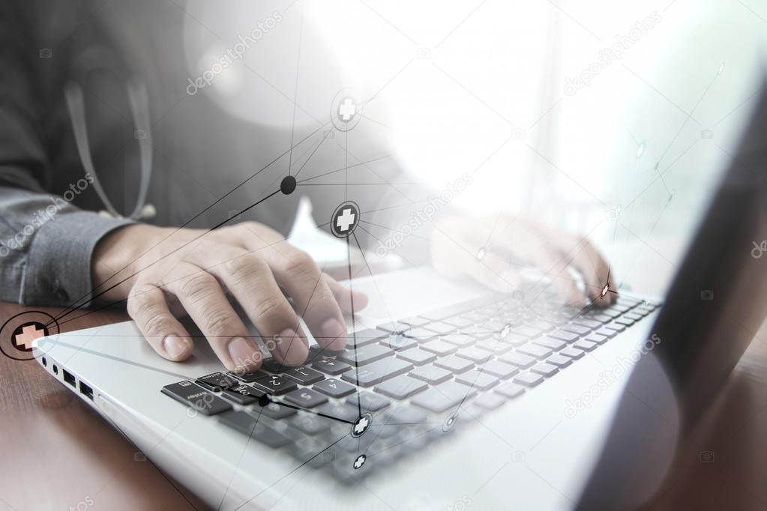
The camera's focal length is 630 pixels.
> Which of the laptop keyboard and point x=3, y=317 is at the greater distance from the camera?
the laptop keyboard
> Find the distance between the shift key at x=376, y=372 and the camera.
about 0.369 meters
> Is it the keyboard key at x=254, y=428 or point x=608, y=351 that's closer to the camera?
the keyboard key at x=254, y=428
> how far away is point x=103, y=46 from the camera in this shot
about 0.322 meters
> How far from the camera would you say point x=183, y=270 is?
about 0.348 meters
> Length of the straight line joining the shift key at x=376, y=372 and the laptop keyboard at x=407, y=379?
about 0.019 meters
